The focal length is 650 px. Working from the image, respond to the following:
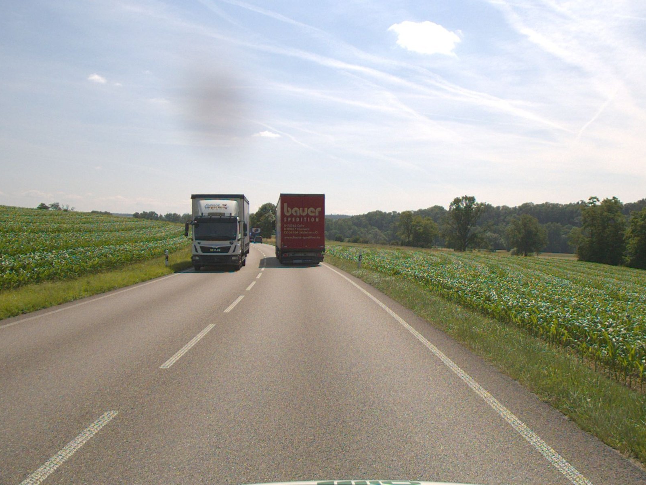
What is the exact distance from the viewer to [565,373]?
7.07 metres

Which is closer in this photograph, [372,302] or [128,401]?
[128,401]

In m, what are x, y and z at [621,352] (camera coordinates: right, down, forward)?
(5.22, 1.83, 11.32)

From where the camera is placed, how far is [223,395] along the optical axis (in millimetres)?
6389

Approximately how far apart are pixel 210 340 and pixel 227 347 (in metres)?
0.83

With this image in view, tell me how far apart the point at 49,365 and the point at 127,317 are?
503 centimetres

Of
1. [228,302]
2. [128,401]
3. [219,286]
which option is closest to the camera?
[128,401]

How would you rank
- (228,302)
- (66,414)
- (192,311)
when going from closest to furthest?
1. (66,414)
2. (192,311)
3. (228,302)

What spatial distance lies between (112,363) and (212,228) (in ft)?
82.4

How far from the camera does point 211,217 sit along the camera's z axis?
109 feet

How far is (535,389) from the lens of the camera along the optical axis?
684 cm

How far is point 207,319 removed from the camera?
1253 cm

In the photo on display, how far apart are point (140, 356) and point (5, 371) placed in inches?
63.2

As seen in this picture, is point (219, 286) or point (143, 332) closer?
point (143, 332)

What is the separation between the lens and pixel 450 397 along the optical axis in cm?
644

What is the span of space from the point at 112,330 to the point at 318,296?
7.29 meters

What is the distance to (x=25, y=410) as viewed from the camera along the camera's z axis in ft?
19.5

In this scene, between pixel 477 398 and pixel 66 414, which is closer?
pixel 66 414

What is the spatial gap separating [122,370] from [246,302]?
835 cm

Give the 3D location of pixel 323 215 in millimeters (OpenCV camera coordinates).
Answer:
(15, -1453, 36508)

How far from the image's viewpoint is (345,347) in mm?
9328

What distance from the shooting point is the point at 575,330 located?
48.6ft

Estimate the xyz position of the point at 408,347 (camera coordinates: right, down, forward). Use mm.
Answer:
(1226, 1439, 9363)
